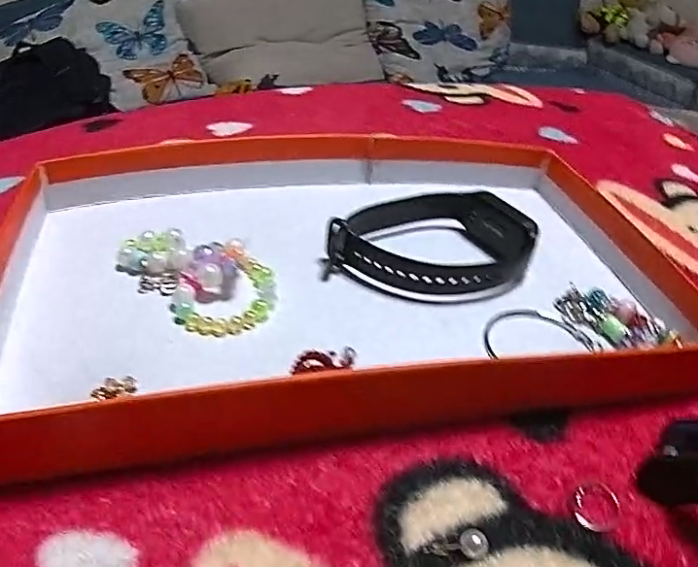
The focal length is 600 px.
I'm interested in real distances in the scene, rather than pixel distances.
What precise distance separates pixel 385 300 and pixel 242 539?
123 mm

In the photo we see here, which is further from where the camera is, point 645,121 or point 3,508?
point 645,121

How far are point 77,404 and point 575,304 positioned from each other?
0.211m

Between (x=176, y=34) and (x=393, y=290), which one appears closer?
(x=393, y=290)

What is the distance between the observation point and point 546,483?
0.175m

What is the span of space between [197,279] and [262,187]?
0.103 meters

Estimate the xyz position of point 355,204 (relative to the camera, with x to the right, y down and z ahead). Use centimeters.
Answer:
(0.3, -4.3, 31.9)

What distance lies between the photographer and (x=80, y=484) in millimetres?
165

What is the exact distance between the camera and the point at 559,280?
0.280m

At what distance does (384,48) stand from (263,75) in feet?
1.369

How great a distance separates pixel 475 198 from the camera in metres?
0.294

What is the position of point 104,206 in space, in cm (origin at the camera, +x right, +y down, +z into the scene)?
(-13.1, -4.8, 30.6)

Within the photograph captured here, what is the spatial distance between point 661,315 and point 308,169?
0.199m

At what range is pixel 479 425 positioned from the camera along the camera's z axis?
0.641 feet

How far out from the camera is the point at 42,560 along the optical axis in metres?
0.142

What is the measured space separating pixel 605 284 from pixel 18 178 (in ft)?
1.209

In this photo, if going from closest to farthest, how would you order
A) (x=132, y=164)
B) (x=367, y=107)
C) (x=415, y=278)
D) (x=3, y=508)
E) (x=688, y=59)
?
(x=3, y=508), (x=415, y=278), (x=132, y=164), (x=367, y=107), (x=688, y=59)

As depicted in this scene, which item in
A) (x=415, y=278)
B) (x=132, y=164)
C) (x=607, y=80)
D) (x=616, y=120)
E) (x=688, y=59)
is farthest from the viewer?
(x=607, y=80)

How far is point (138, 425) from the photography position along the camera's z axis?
0.159 m

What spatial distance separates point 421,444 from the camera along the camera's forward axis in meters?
0.187

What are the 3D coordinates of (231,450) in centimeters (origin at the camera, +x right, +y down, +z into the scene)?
(-3.7, 5.0, 17.6)

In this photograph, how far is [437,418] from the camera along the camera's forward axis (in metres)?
0.191

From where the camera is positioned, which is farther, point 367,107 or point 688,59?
point 688,59
